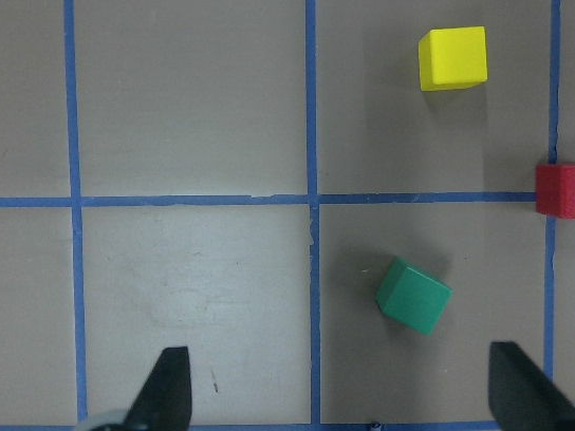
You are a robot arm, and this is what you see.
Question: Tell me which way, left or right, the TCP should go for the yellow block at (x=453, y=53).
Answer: right

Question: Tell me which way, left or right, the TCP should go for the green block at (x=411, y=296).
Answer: right

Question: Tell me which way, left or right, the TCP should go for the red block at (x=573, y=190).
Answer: right

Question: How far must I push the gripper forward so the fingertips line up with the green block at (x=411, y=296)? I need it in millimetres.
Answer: 277 millimeters

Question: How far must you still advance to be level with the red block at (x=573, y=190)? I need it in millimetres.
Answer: 285 millimeters

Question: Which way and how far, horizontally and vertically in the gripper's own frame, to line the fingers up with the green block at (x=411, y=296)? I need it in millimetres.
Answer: 88 millimeters right / 80 millimeters down

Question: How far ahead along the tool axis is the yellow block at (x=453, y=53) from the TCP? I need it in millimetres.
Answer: 294 millimeters

